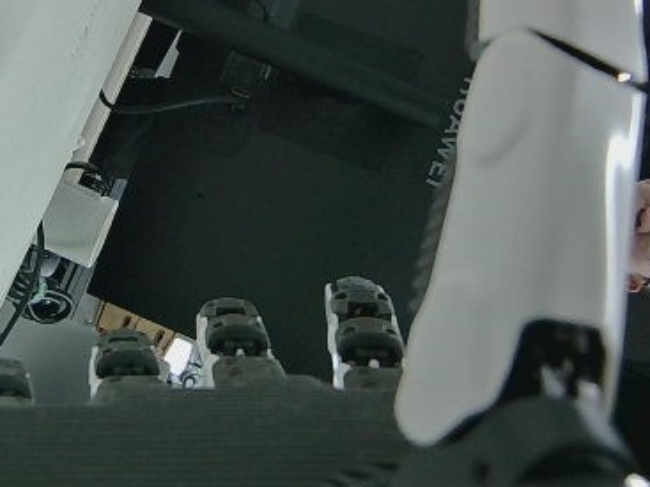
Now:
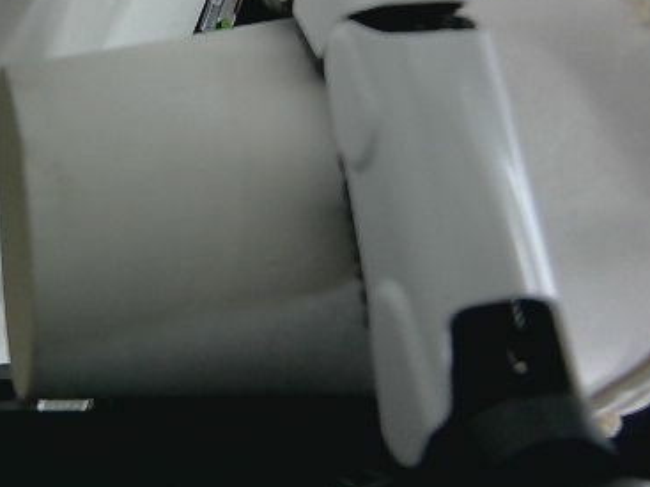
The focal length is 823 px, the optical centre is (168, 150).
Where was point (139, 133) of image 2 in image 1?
out of view
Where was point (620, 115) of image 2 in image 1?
out of view
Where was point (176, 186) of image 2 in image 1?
out of view
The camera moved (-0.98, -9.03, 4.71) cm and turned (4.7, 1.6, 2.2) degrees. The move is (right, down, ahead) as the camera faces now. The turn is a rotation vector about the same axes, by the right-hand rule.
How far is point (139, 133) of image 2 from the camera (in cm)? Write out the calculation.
In image 1: out of view, so can't triangulate
Estimated depth ≈ 10.7 cm
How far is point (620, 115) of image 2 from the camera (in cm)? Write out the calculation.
In image 1: out of view, so can't triangulate
Estimated depth ≈ 11.5 cm
